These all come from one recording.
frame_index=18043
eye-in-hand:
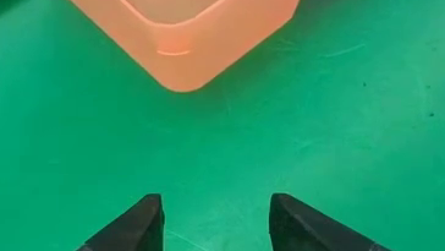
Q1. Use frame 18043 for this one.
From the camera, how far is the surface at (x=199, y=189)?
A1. approximately 22.3 centimetres

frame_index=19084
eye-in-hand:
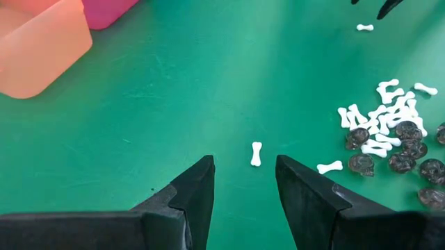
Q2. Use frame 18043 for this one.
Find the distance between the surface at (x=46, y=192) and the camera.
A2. approximately 22.2 centimetres

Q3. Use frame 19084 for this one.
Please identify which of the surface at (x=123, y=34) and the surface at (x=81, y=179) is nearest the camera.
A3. the surface at (x=81, y=179)

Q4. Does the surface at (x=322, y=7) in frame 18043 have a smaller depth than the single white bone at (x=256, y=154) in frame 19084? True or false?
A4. false

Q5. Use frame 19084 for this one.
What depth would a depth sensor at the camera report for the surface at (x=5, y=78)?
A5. approximately 21.0 centimetres

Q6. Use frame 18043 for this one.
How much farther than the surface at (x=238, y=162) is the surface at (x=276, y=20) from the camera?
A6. approximately 3.6 centimetres

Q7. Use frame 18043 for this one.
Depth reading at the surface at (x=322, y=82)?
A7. approximately 26.1 centimetres

